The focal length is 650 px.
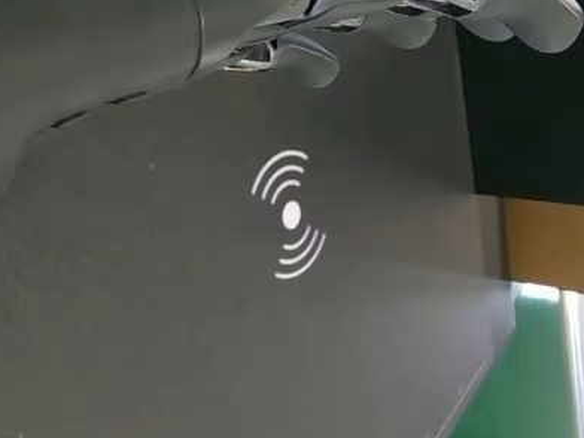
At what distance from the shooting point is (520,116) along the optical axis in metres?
0.355

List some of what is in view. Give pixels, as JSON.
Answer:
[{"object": "plate", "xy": [224, 337]}]

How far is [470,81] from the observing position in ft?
1.204

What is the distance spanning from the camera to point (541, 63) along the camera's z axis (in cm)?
33.1

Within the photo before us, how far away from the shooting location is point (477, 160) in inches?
15.30

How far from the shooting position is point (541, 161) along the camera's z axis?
359 mm

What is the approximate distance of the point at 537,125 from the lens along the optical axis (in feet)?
1.150
